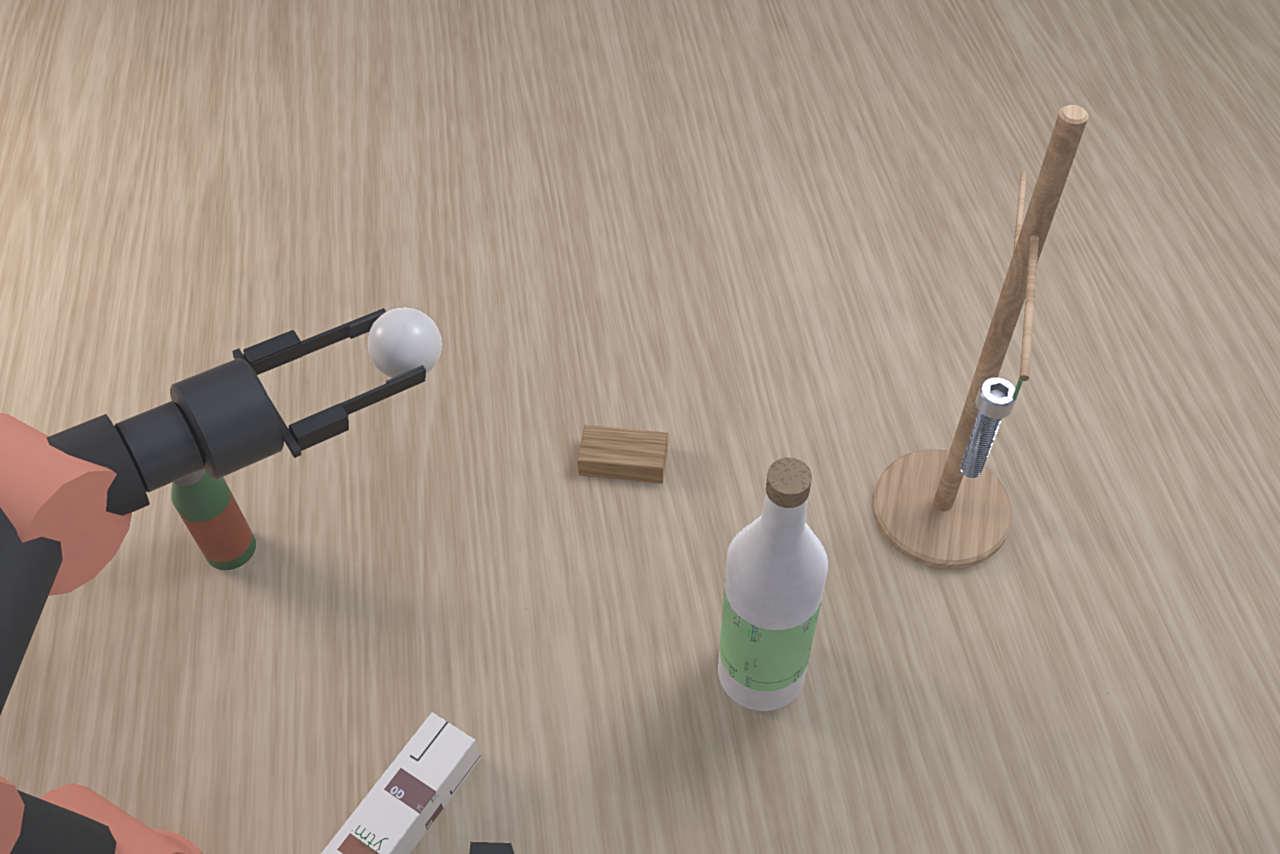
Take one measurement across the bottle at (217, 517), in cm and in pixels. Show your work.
Physical size: about 4.5 cm
Opposite edges: (190, 532), (238, 507)
Size in the image = sqrt((238 - 190)^2 + (532 - 507)^2) = 54 px
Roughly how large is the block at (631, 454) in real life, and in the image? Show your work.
Physical size: about 8.3 cm
Opposite edges: (580, 449), (666, 458)
Size in the image = sqrt((666 - 580)^2 + (458 - 449)^2) = 86 px
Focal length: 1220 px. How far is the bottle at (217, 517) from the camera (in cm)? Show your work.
Depth = focal length * physical size / size in the image = 1220 * 4.5 / 54 = 101.7 cm
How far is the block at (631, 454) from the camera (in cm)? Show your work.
Depth = focal length * physical size / size in the image = 1220 * 8.3 / 86 = 117.7 cm
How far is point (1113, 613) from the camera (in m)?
1.088
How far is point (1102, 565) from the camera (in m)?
1.117
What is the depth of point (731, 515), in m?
1.156
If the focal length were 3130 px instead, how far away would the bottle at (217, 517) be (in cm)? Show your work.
Depth = focal length * physical size / size in the image = 3130 * 4.5 / 54 = 260.8 cm
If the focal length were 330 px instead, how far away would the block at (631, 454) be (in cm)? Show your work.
Depth = focal length * physical size / size in the image = 330 * 8.3 / 86 = 31.8 cm
